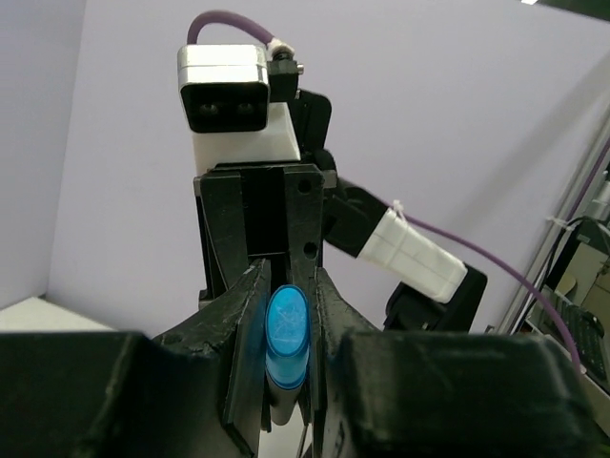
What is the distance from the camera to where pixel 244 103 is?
0.177 meters

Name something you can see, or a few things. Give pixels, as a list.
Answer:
- blue cap (286, 329)

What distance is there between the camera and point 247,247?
0.602 ft

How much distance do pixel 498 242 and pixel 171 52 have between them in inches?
28.59

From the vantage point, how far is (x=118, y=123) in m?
0.793

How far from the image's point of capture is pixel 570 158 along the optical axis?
0.629m

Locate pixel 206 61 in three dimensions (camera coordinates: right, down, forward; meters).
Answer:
(-0.044, -0.076, 0.165)

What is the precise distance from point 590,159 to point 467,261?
10.33 inches

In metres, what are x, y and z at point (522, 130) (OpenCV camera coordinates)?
(0.371, -0.174, 0.632)

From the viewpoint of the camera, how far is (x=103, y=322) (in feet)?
2.574

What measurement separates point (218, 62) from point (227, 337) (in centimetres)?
13.4

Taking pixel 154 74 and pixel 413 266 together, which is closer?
pixel 413 266

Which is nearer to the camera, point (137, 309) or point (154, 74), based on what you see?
point (154, 74)

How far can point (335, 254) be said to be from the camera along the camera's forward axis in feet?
2.536

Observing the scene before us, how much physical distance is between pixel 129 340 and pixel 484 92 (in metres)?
0.718

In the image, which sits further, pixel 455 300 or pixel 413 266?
pixel 455 300

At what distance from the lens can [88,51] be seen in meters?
0.762

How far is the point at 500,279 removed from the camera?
715 millimetres
